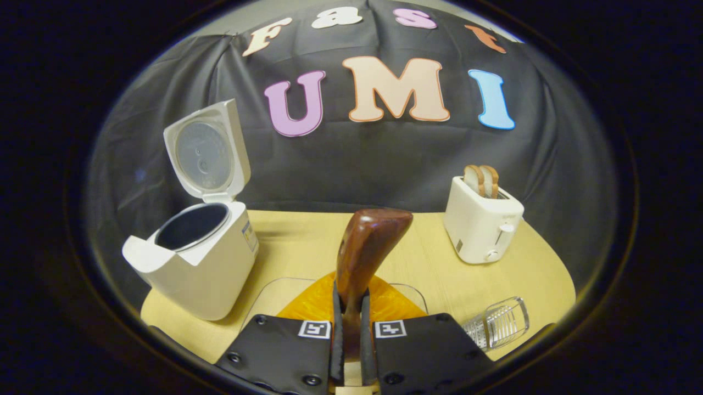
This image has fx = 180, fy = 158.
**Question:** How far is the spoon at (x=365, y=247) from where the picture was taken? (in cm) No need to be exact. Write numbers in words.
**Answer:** eight centimetres

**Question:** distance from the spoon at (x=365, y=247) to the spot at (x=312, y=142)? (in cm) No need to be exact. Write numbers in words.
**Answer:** sixty-four centimetres

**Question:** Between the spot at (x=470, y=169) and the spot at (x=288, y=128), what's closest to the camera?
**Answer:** the spot at (x=470, y=169)

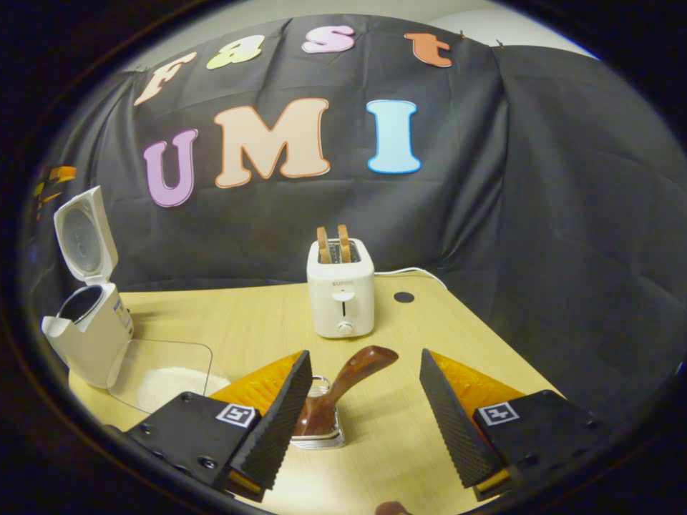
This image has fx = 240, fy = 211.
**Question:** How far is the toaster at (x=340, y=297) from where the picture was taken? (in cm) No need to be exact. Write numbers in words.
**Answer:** thirty-nine centimetres

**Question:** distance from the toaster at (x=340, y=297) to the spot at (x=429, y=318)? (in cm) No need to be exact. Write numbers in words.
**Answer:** twenty-four centimetres

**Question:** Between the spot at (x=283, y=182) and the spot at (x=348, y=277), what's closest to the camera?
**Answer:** the spot at (x=348, y=277)

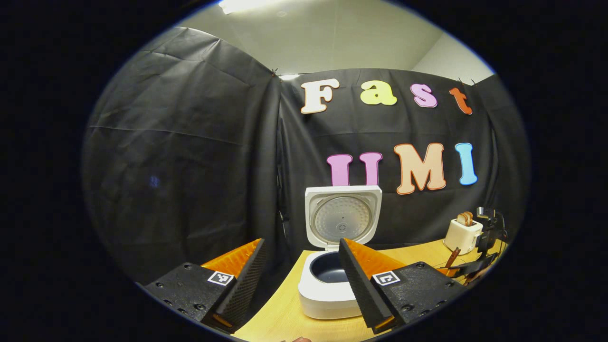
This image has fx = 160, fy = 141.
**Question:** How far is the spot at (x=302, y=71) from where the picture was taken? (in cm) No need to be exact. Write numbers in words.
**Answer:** one hundred six centimetres

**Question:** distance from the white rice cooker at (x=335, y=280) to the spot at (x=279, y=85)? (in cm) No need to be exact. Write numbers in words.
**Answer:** one hundred forty-four centimetres

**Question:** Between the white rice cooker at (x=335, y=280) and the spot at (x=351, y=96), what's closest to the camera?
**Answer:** the white rice cooker at (x=335, y=280)

